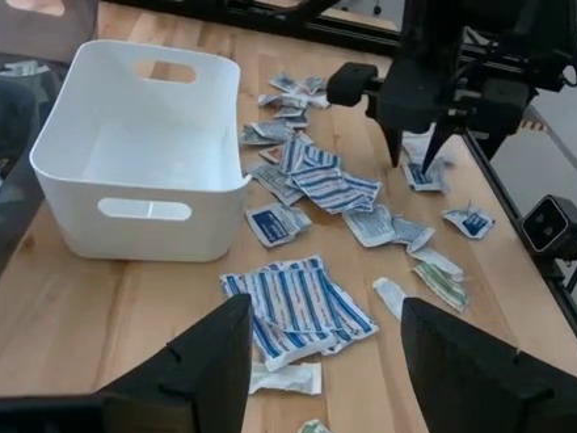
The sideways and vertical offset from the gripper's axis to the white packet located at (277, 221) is 0.025m to the left and 0.058m down.
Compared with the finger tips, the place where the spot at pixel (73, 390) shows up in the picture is lower.
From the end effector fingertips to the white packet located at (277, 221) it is 0.272m.
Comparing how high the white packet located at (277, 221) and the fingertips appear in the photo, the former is higher.
